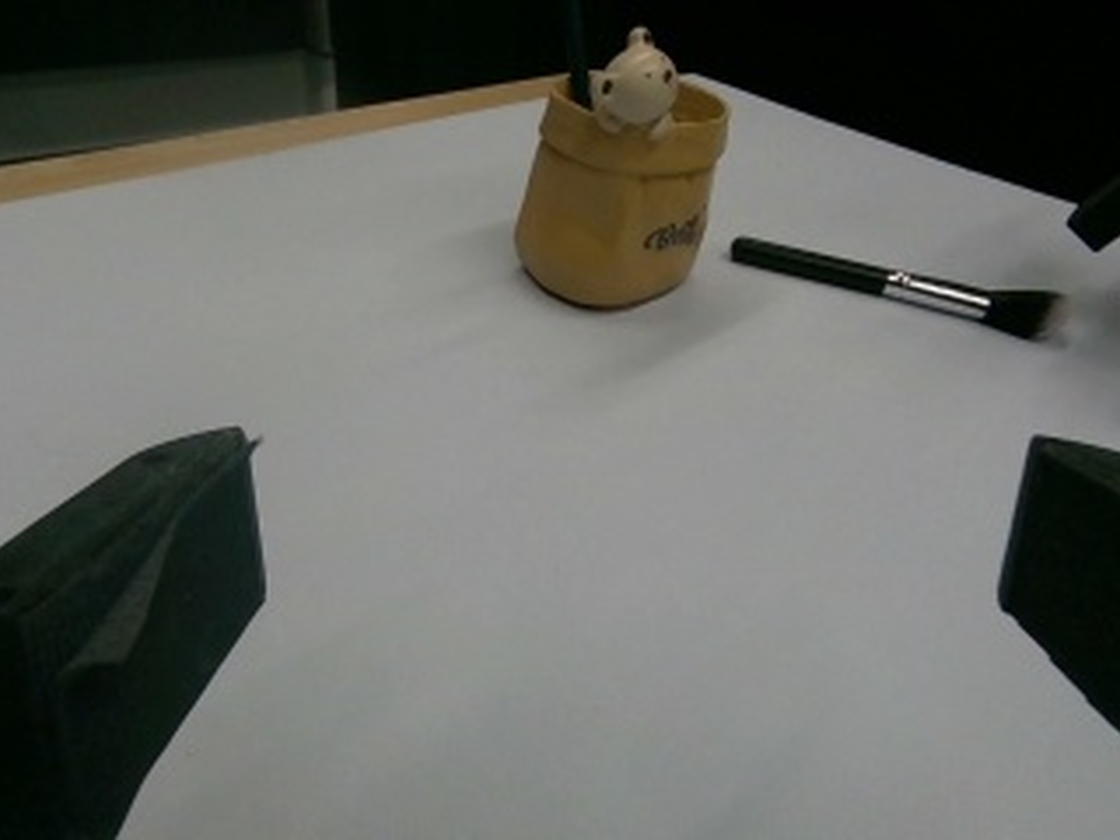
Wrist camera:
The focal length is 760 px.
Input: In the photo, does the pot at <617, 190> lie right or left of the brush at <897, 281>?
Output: Left
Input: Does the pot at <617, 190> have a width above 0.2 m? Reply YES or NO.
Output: NO
